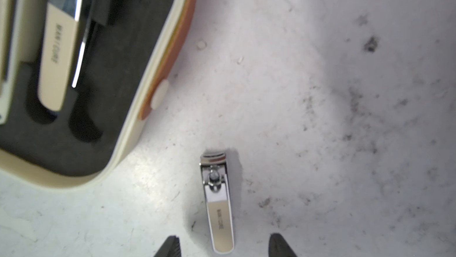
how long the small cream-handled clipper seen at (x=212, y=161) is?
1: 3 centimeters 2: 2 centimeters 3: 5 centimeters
3
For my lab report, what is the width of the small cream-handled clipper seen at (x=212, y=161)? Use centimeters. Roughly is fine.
1 centimeter.
